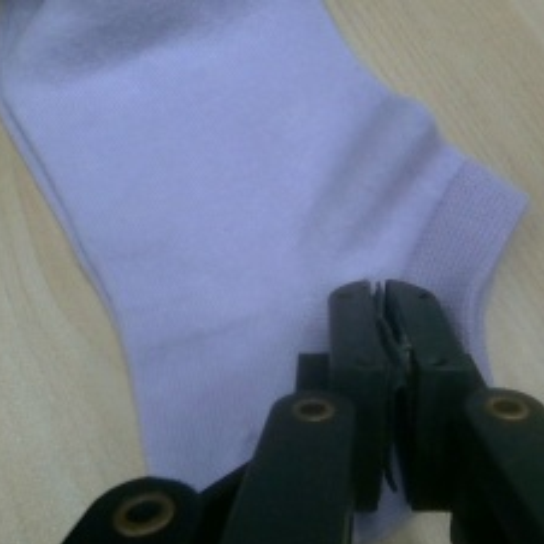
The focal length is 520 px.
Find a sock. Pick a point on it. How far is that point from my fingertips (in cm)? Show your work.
Where the fingertips would meet: pixel (369, 329), depth: about 11.2 cm
Sock: pixel (253, 184), depth: about 11.5 cm
Ahead = object depth - fingertip depth = 11.5 - 11.2 = 0.3 cm
Right of the fingertips: about -2.5 cm
Down from the fingertips: about -3.2 cm
Distance = sqrt(ahead^2 + right^2 + down^2) = sqrt(0.3^2 + (-2.5)^2 + (-3.2)^2) = 4.1 cm
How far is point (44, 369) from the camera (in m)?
0.12
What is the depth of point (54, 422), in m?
0.11
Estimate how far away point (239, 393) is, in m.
0.10
